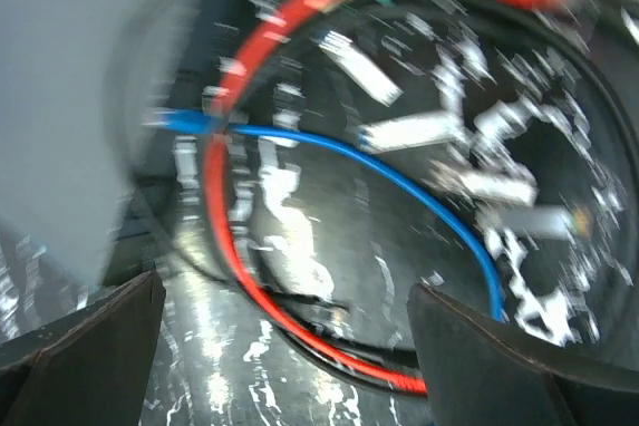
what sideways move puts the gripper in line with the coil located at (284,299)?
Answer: right 0.1 centimeters
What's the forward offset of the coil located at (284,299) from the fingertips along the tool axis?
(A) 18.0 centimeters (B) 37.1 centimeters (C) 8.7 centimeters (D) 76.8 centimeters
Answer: (C) 8.7 centimeters
